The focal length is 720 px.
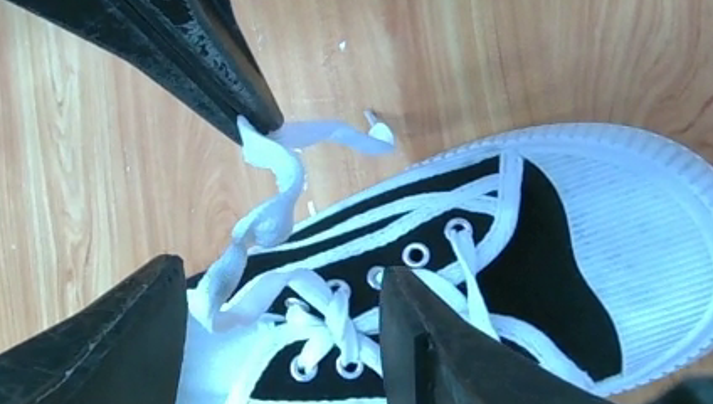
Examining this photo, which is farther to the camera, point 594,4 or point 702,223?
point 594,4

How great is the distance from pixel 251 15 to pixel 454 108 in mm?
104

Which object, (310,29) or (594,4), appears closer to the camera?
(594,4)

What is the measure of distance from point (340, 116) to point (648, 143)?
0.403 feet

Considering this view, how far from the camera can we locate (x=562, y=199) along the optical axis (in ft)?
0.756

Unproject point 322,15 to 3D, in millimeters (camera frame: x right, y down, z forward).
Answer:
(-15, -80, 308)

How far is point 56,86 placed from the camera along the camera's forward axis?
0.361 m

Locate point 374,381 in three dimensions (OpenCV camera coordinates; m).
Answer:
(0.005, 0.056, 0.228)

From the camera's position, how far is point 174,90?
0.151 metres

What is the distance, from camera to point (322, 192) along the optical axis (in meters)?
0.305

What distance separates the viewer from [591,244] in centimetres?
22.7

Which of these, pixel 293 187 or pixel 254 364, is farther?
pixel 254 364

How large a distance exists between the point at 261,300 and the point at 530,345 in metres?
0.085

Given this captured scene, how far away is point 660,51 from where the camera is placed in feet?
0.852

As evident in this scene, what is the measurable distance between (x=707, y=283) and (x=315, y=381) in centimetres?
11.9

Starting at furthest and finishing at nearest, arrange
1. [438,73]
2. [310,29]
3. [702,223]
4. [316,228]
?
[310,29], [438,73], [316,228], [702,223]

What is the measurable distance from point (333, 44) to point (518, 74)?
0.079 metres

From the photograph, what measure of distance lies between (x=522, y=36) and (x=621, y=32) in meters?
0.035

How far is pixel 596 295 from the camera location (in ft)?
0.736

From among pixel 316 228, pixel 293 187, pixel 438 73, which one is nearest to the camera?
pixel 293 187

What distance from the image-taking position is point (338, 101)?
303 mm

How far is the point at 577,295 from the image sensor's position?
0.742 ft

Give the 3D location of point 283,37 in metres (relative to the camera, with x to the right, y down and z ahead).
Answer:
(-0.032, -0.072, 0.314)
